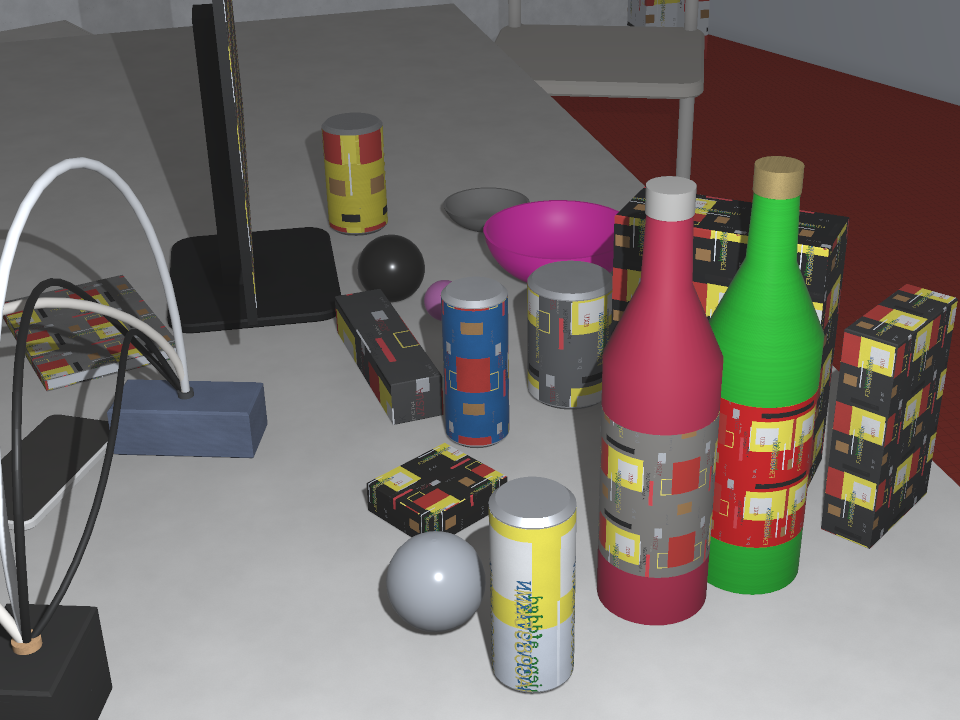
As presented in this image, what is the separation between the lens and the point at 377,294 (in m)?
1.304

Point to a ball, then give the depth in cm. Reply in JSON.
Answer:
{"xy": [391, 267], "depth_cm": 133.7}

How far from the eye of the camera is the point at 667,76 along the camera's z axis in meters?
2.674

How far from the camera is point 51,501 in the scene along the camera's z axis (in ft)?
3.495

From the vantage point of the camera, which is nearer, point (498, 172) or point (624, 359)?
point (624, 359)

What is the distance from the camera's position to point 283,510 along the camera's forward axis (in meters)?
1.061

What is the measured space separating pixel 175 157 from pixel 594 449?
86.1 centimetres

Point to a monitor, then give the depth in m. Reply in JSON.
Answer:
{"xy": [279, 254], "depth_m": 1.463}

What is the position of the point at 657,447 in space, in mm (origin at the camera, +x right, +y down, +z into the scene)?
(111, 55, 866)

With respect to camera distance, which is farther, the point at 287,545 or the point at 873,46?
the point at 873,46

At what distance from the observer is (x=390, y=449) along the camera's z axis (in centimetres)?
113.6

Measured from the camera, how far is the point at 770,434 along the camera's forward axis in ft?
2.945

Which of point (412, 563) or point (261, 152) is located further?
point (261, 152)

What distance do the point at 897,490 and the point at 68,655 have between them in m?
0.586

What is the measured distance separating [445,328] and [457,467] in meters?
0.113

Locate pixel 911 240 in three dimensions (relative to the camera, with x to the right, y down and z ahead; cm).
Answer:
(96.6, -26.8, 309.9)

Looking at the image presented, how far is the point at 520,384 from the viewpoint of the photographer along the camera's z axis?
1.227 m

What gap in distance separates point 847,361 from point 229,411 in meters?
0.482

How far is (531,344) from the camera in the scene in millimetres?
1178
